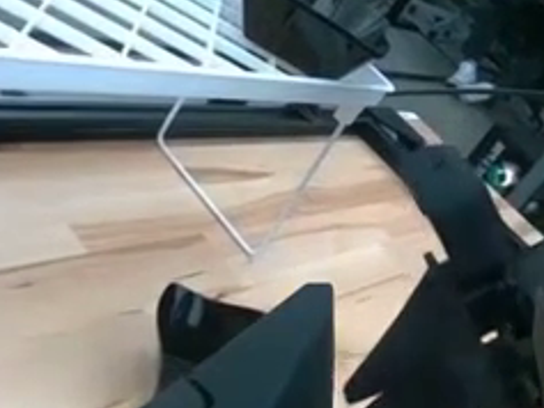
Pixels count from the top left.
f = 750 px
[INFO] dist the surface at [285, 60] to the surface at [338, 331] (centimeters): 19.9
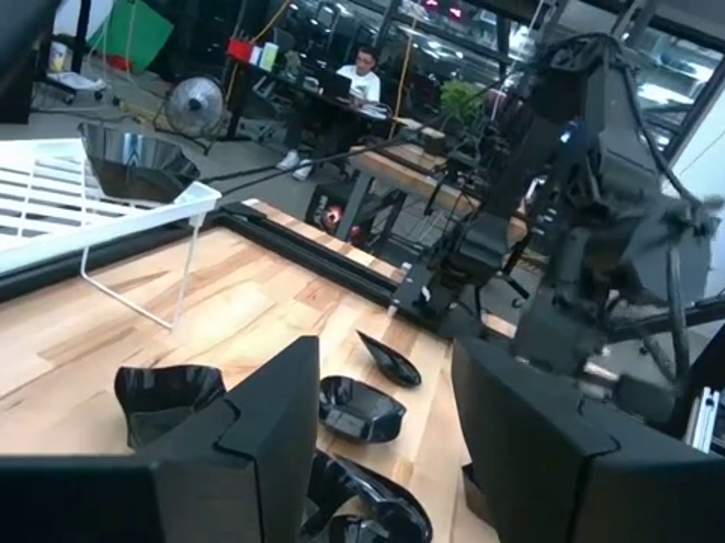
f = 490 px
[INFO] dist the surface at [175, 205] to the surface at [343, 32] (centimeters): 409.0
